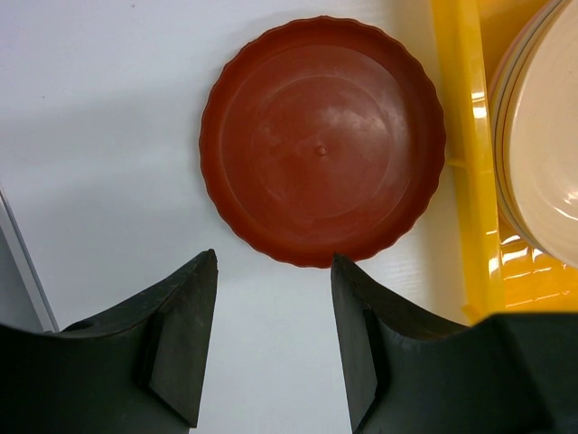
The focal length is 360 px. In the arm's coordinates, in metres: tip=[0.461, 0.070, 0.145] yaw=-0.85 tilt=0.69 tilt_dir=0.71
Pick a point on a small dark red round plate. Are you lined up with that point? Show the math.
Small dark red round plate: at (323, 133)
Going straight down, the gripper lands at: (282, 211)
Offset right in the picture ≈ 0.031 m
Offset up in the picture ≈ 0.059 m
Picture right, in the arm's axes = (cos(yaw), sin(yaw)) = (cos(-0.85), sin(-0.85)) = (0.660, -0.751)
Picture up, in the arm's axes = (-sin(yaw), cos(yaw)) = (0.751, 0.660)
Move = offset right × picture right + offset up × picture up = 0.031 × (0.660, -0.751) + 0.059 × (0.751, 0.660) = (0.065, 0.016) m
Target = tip + move = (0.461, 0.070) + (0.065, 0.016) = (0.526, 0.086) m
Distance to move = √(0.065² + 0.016²) = 0.067 m
Lined up (within 0.02 m)? 0.067 ≥ 0.02, so no
